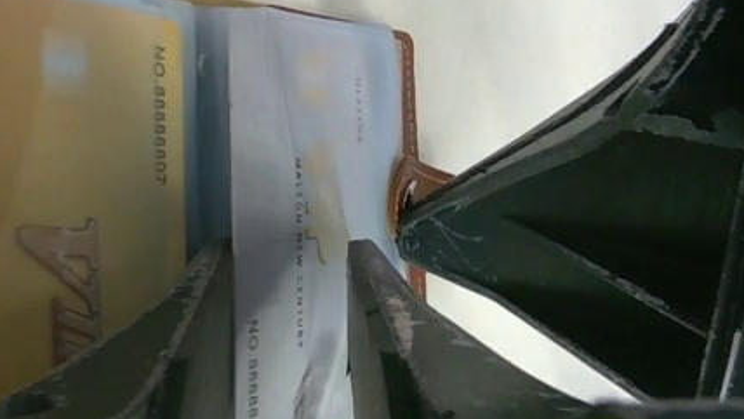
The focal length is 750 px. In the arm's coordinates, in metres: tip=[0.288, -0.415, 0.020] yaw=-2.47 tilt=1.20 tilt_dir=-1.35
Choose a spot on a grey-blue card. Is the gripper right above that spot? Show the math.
Grey-blue card: pixel (282, 108)
Where the gripper would land: (282, 255)
Gap right in the picture ≈ -0.001 m
Gap up in the picture ≈ 0.030 m
Picture right, in the arm's axes = (cos(yaw), sin(yaw)) = (cos(-2.47), sin(-2.47)) = (-0.783, -0.622)
Picture up, in the arm's axes = (-sin(yaw), cos(yaw)) = (0.622, -0.783)
Move = gap right × picture right + gap up × picture up = -0.001 × (-0.783, -0.622) + 0.030 × (0.622, -0.783) = (0.019, -0.023) m
New position = tip + move = (0.288, -0.415) + (0.019, -0.023) = (0.307, -0.438) m
Length of the move = √(0.019² + (-0.023)²) = 0.030 m
Lined up (within 0.02 m)? 0.030 ≥ 0.02, so no
